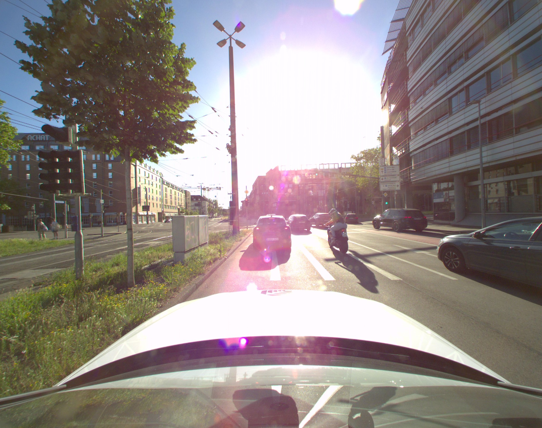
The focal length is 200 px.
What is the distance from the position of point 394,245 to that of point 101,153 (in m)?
10.7

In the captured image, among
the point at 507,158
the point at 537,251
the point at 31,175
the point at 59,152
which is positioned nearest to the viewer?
the point at 537,251

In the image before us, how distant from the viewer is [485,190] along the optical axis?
15.2 meters

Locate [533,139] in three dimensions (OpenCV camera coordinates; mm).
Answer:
(14301, -3980, 11208)

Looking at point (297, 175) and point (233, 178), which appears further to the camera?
point (297, 175)

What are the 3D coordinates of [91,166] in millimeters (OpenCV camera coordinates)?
(-55494, -13932, 61226)

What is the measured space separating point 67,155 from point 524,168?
22314 mm

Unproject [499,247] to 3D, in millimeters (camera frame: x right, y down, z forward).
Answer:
(4500, 687, 4057)

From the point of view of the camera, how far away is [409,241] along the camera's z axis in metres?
10.3

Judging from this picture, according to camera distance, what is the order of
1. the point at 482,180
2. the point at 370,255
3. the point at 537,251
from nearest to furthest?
the point at 537,251 < the point at 370,255 < the point at 482,180

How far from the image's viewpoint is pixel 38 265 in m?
7.84

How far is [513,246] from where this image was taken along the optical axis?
3.84 metres

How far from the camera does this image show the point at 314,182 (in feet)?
255

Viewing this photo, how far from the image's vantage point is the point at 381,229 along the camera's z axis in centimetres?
1749

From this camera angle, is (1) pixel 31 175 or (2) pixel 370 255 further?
(1) pixel 31 175

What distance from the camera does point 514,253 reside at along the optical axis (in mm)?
3796

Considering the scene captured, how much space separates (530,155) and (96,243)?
2775 centimetres

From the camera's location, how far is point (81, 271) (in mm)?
5486

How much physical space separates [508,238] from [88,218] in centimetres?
7757

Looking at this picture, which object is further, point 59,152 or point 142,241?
point 142,241

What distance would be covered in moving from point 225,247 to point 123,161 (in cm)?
484

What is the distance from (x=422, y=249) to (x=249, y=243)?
7.55 metres

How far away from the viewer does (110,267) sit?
20.4 feet
